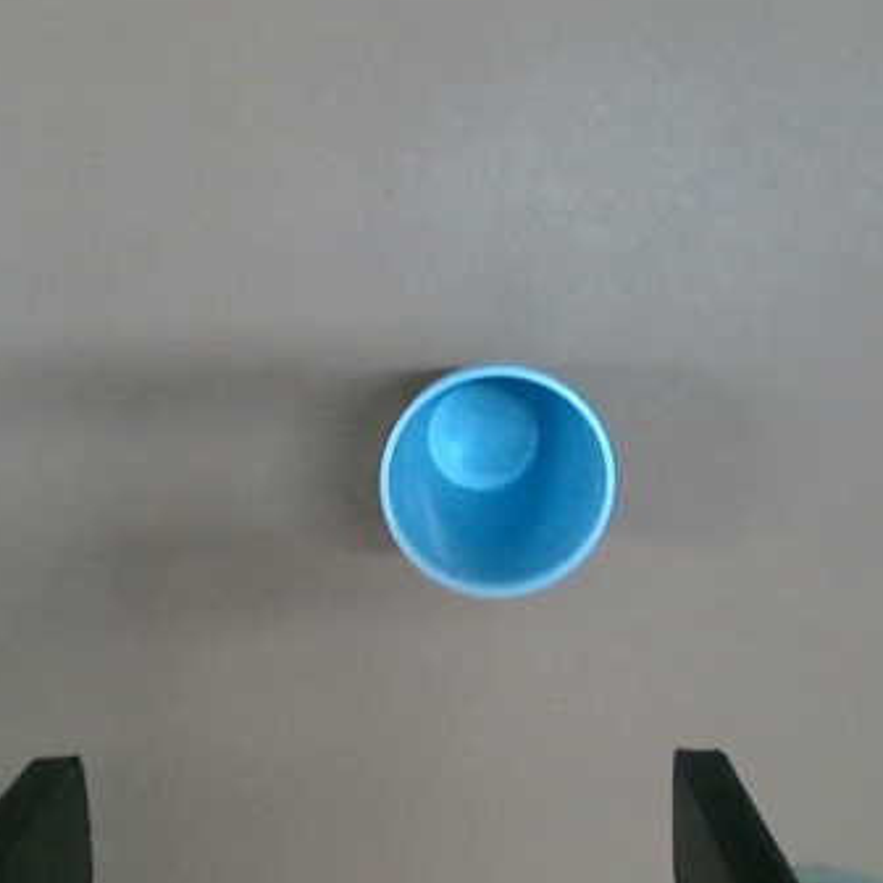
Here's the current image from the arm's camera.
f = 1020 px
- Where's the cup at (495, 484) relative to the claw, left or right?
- right
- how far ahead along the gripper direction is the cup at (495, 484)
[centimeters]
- 28.3 centimeters
